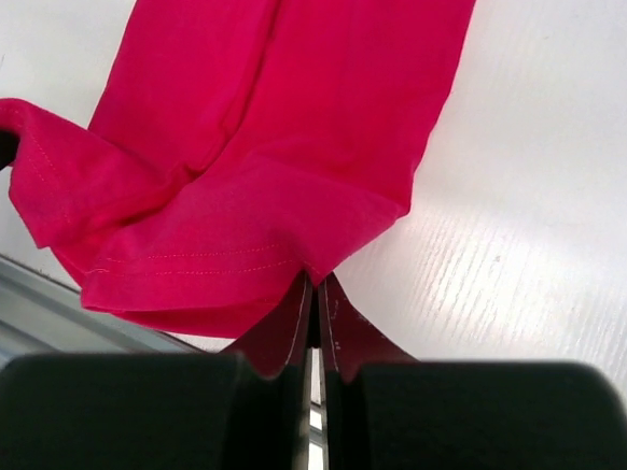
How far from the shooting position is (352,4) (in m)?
0.268

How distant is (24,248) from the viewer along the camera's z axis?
30.0cm

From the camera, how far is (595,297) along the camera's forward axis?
23.0 centimetres

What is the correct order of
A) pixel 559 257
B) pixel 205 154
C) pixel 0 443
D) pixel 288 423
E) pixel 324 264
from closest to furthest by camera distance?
1. pixel 0 443
2. pixel 288 423
3. pixel 324 264
4. pixel 559 257
5. pixel 205 154

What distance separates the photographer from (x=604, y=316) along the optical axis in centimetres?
22.9

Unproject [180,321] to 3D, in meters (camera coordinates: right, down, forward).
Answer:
(-0.058, 0.038, 0.183)

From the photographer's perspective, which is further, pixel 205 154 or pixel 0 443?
pixel 205 154

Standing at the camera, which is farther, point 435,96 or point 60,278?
point 60,278

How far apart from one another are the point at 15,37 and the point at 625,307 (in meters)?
0.453

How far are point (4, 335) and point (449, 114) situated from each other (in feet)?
1.108

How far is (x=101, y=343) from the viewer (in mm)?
284

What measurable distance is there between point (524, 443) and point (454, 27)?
0.922 ft

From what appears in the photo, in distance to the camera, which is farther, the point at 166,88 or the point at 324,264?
the point at 166,88

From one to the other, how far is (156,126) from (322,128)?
11.3cm

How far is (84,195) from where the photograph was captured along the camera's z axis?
0.675 feet

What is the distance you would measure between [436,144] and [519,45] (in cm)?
7.9

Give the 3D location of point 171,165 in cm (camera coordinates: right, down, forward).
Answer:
(-9.2, -4.6, 27.0)

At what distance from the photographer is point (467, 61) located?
9.99 inches

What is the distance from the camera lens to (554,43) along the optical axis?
0.806 ft

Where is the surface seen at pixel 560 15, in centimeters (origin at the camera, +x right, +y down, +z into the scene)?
(15.0, -13.4, 24.6)

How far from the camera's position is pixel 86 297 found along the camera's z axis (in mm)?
180

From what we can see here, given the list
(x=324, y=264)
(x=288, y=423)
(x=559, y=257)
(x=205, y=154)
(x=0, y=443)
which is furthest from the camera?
(x=205, y=154)

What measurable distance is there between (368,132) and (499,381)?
0.238 metres
